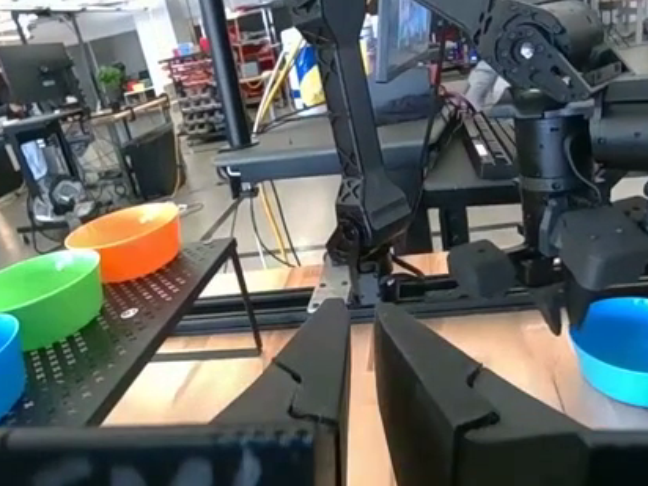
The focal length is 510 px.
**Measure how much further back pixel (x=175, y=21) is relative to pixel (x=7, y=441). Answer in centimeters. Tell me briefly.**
Close to 460.6 centimetres.

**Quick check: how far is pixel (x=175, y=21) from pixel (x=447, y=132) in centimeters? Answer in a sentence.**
I'd say 433.3 centimetres.

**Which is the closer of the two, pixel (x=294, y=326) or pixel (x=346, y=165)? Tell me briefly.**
Pixel (x=346, y=165), it seems.

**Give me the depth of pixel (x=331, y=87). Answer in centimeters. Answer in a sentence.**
That's 54.3 centimetres.

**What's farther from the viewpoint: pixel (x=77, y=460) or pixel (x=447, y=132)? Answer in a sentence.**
I'd go with pixel (x=447, y=132).

